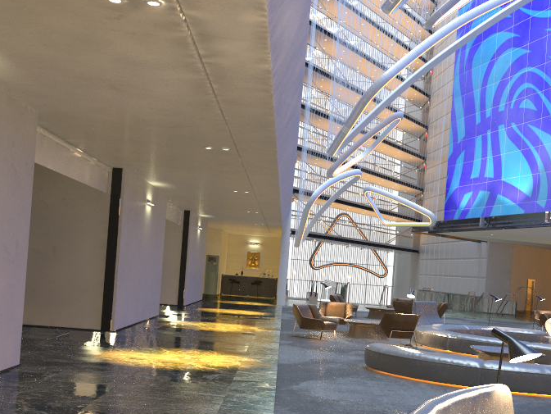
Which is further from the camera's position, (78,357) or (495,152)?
(495,152)

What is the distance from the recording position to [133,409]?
741 cm

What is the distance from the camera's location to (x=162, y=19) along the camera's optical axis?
5.91 meters

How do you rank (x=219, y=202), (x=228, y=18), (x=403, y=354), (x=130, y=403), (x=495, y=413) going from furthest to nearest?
1. (x=219, y=202)
2. (x=403, y=354)
3. (x=130, y=403)
4. (x=228, y=18)
5. (x=495, y=413)

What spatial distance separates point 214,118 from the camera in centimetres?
964

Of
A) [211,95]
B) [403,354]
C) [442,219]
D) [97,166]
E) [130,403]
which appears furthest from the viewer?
[442,219]

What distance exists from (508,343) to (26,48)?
5260 mm

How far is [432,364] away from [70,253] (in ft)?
27.2

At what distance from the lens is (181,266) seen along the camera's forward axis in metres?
26.0

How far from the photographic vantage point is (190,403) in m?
7.91

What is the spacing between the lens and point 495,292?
148 feet

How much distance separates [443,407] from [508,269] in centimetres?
4442

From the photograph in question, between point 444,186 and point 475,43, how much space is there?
1668 cm

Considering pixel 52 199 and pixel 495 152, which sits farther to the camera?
pixel 495 152

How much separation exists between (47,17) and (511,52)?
33.9 m

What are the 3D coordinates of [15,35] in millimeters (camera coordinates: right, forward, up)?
(-2314, 6673, 1513)

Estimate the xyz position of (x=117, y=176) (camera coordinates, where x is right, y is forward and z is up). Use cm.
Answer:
(-331, 1542, 62)

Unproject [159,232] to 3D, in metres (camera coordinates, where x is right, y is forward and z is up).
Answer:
(-3.16, 19.88, -0.70)

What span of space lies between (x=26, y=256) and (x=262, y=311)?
16.4 m

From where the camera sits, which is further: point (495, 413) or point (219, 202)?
point (219, 202)

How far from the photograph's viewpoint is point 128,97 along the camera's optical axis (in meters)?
8.78

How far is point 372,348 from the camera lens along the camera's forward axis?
11.7 meters

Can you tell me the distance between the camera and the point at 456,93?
41.3 meters
